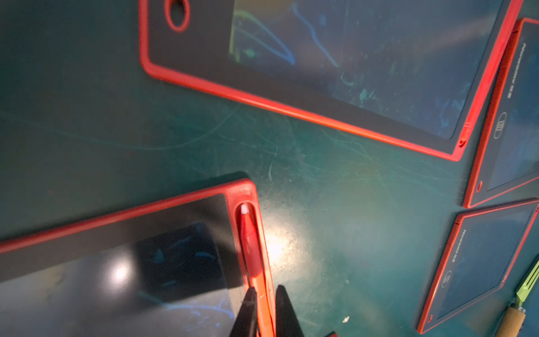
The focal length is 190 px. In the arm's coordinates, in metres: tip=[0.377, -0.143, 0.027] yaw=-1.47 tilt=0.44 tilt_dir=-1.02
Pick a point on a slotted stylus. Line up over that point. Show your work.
Slotted stylus: pixel (249, 242)
Where the gripper would land: (259, 276)
Offset right in the image ≈ -0.005 m
Offset up in the image ≈ 0.022 m
Image right, in the arm's axes = (cos(yaw), sin(yaw)) = (cos(-1.47), sin(-1.47)) = (0.101, -0.995)
Image up, in the arm's axes = (-sin(yaw), cos(yaw)) = (0.995, 0.101)
Move = offset right * image right + offset up * image up = -0.005 * (0.101, -0.995) + 0.022 * (0.995, 0.101) = (0.021, 0.007) m
Target = tip + move = (0.377, -0.143) + (0.021, 0.007) = (0.398, -0.136) m
Length of the move = sqrt(0.021^2 + 0.007^2) = 0.022 m
Lined up before moving (within 0.02 m)? 0.022 >= 0.02, so no
